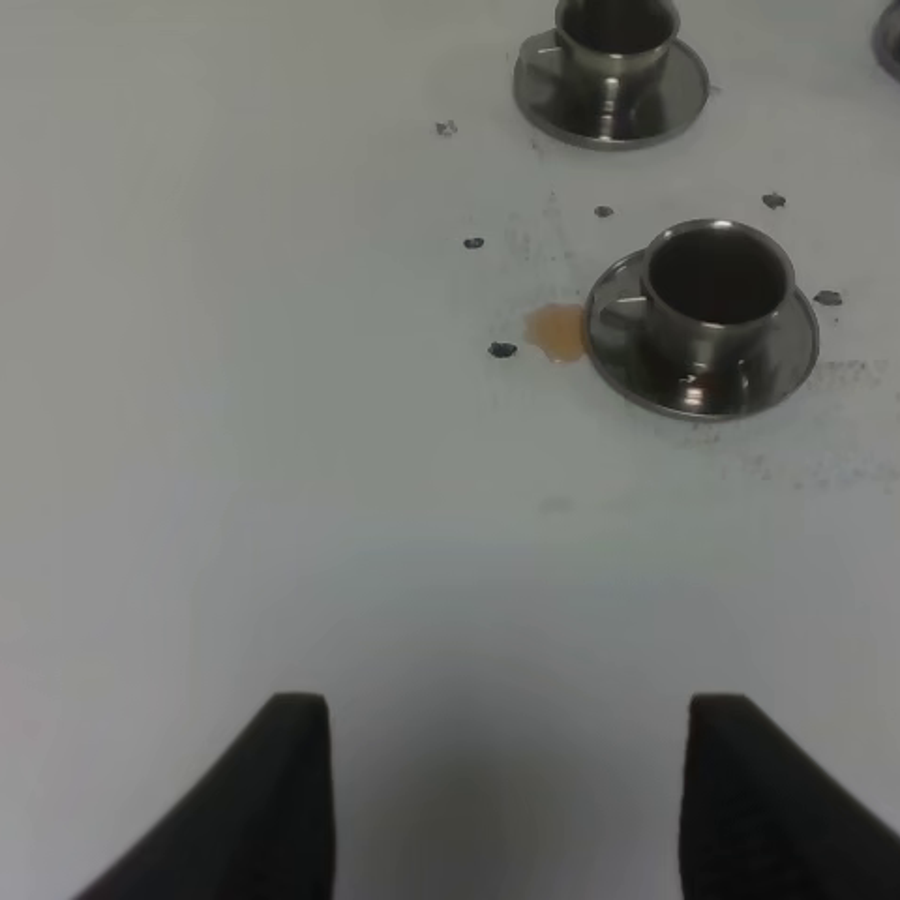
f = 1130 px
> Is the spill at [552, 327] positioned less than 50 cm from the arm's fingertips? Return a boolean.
True
